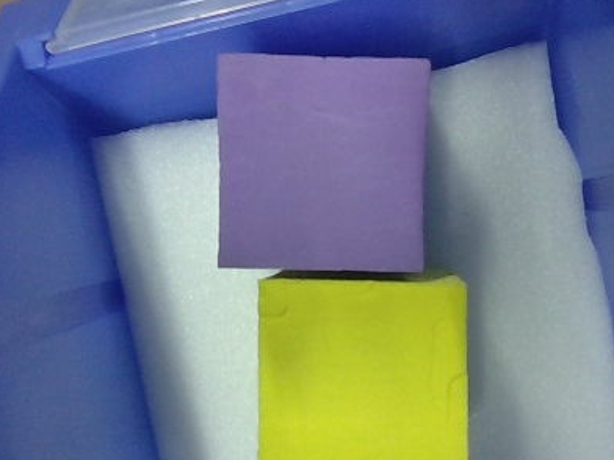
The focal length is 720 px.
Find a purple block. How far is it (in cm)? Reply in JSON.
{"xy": [321, 133], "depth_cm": 20.2}
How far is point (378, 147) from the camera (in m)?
0.201
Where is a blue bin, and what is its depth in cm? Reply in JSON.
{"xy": [5, 334], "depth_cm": 19.5}
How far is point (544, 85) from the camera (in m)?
0.255
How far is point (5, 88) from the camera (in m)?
0.218
